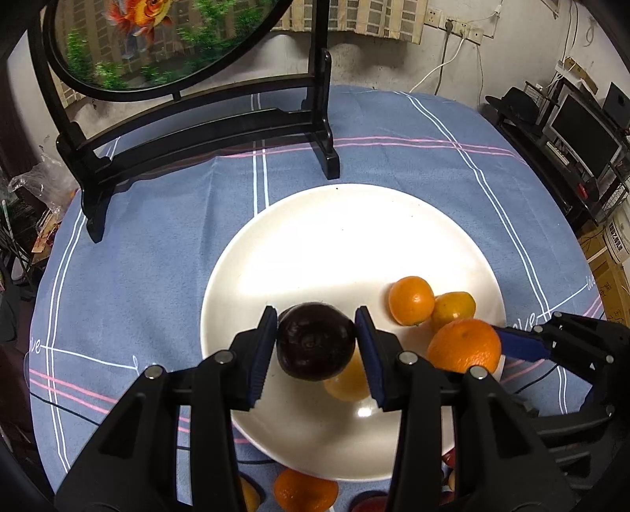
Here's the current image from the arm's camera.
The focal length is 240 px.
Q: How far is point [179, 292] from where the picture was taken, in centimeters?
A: roughly 20cm
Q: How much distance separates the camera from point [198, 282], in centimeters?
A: roughly 20cm
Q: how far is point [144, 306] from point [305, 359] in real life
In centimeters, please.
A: roughly 18cm
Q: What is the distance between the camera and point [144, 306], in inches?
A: roughly 7in
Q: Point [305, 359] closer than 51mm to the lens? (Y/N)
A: N
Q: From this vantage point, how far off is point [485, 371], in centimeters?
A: roughly 6cm
